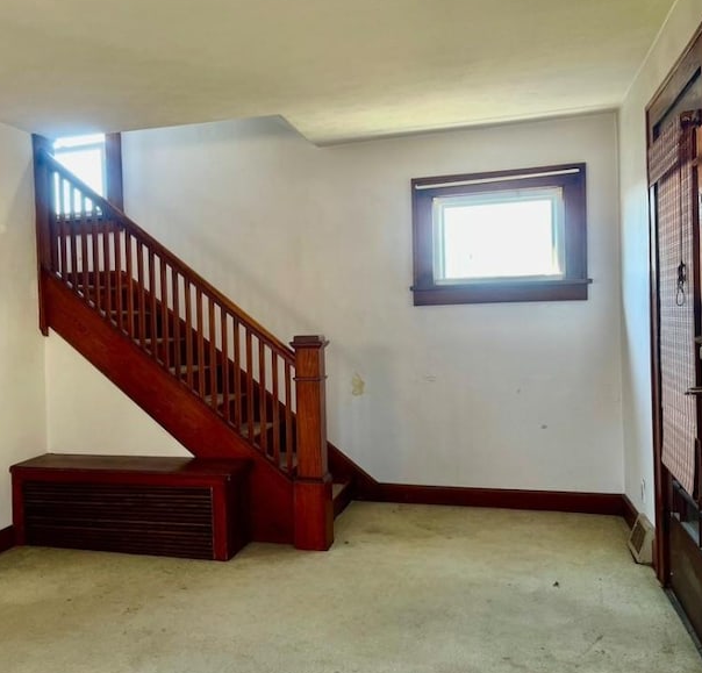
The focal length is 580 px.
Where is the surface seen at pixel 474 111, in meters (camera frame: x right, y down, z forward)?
(0.71, -1.30, 3.30)

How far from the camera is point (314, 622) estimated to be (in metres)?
2.35

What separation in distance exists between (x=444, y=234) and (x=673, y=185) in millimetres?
1671

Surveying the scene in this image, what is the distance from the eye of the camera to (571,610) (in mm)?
2393

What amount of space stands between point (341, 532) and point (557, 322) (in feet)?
5.95

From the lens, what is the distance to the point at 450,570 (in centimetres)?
281

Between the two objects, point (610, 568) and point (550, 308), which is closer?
point (610, 568)

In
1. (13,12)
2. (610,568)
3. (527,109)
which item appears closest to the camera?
(13,12)

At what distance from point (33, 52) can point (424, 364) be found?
267 cm

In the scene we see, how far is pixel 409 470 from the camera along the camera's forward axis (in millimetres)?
3858

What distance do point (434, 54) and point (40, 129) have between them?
93.6 inches

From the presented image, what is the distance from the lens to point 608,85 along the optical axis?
9.76ft

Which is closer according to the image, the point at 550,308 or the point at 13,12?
the point at 13,12

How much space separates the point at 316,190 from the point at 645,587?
295 centimetres

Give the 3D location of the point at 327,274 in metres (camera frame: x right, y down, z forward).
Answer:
(-0.16, -0.42, 3.96)

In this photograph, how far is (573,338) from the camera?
3550mm

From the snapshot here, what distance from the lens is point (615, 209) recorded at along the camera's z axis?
3.44 m

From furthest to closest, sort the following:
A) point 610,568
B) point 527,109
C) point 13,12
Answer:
point 527,109 → point 610,568 → point 13,12

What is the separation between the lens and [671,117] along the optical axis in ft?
7.61

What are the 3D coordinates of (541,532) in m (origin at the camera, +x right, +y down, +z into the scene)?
(1.07, 1.10, 3.26)

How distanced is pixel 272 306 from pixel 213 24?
211 cm

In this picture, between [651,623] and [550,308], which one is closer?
[651,623]

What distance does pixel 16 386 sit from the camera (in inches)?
132
